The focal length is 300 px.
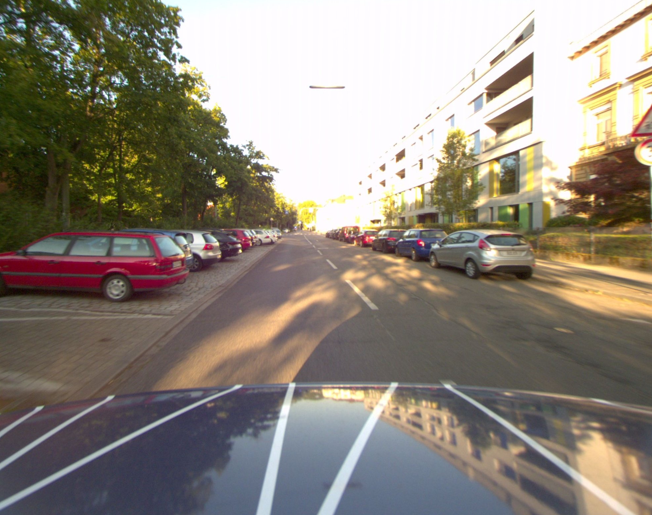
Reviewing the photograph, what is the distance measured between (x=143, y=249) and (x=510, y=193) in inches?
986

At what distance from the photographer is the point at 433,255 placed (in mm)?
12038

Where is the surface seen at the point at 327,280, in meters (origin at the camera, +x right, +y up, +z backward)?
(-0.03, -0.69, -9.76)

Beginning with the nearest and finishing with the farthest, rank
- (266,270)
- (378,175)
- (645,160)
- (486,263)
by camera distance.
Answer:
(645,160), (486,263), (266,270), (378,175)

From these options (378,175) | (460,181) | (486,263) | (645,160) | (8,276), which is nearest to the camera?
(8,276)

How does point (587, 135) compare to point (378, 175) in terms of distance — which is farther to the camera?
point (378, 175)

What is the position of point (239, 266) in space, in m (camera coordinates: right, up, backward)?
(-3.99, -0.37, -13.41)

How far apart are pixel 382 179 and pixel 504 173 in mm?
30097

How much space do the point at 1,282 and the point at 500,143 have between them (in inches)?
1116

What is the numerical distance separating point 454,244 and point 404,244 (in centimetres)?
467

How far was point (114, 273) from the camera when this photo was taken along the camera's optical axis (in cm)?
569

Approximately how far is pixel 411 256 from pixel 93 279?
12294 mm

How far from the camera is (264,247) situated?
2552 centimetres

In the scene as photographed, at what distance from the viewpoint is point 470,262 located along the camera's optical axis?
961 centimetres

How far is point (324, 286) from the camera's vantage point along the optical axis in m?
8.67

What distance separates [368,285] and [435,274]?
11.6ft

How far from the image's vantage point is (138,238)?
6.72 metres

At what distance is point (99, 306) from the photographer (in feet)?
19.9

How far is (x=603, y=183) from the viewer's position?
1252 centimetres

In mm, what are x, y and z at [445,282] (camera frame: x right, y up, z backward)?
(3483, -691, -9635)

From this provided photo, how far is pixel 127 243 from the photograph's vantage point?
19.5 feet

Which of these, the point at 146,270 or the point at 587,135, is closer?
the point at 146,270
